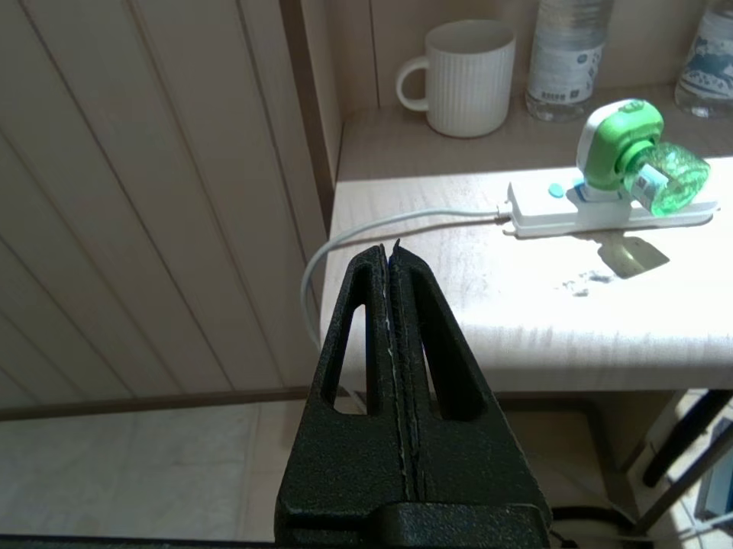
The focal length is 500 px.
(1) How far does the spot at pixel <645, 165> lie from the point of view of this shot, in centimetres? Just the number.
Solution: 35.2
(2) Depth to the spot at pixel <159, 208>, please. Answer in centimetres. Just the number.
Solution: 83.1
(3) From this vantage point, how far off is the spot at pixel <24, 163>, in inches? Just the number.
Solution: 30.0
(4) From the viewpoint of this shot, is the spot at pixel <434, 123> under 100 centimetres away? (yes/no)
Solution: yes
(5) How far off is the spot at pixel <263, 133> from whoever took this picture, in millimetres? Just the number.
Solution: 723
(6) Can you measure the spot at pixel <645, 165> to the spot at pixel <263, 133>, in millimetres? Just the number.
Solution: 522
